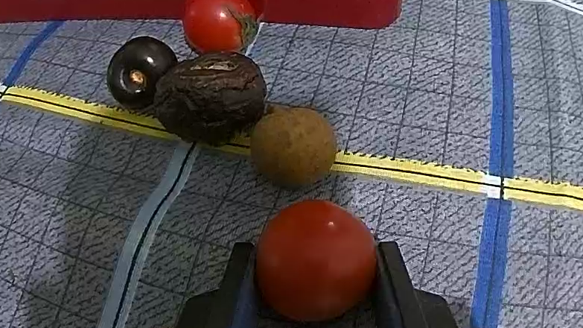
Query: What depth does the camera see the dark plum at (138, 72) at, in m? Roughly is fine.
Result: Roughly 0.15 m from the viewpoint.
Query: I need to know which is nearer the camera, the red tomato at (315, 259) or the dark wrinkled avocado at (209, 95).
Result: The nearer one is the red tomato.
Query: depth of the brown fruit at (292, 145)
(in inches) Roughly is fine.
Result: Maybe 5 in.
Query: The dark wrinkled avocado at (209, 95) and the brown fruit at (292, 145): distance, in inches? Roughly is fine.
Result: 1 in
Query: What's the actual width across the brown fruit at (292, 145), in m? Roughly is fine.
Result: roughly 0.03 m
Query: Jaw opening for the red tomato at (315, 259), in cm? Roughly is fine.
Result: It's about 3 cm across.
